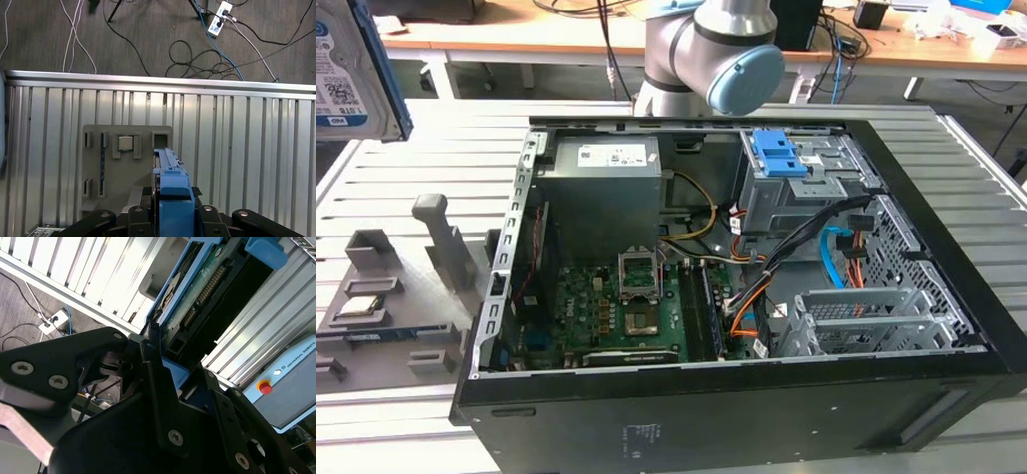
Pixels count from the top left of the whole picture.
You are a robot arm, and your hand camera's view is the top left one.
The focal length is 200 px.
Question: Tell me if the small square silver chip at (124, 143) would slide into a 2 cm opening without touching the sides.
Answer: No.

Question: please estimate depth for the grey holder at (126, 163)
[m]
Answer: 0.452 m, roughly.

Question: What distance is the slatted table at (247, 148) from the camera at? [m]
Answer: About 0.468 m from the camera.

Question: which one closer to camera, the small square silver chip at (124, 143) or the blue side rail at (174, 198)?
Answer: Closer: the blue side rail

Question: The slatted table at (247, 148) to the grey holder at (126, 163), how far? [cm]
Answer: Looks like 28.9 cm.

